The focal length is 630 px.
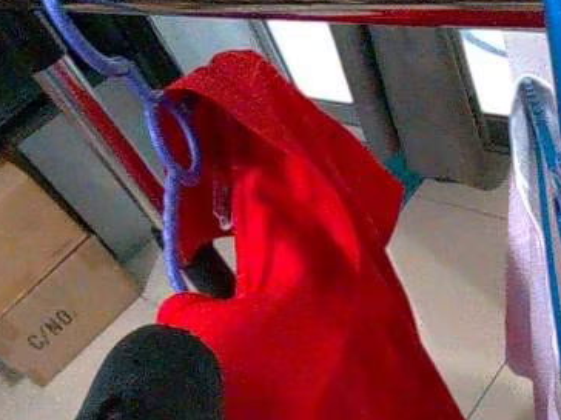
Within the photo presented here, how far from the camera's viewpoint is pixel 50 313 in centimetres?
138.7

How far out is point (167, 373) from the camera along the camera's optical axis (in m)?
0.088

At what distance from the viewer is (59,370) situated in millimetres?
1259

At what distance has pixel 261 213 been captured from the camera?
0.973 ft

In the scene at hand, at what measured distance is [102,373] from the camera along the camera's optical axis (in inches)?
3.54

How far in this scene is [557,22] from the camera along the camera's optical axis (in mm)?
102

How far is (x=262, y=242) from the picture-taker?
291 millimetres

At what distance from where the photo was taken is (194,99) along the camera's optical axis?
0.294 metres

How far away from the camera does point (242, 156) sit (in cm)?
30.1

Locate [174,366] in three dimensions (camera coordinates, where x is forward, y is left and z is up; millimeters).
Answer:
(89, 15, -22)
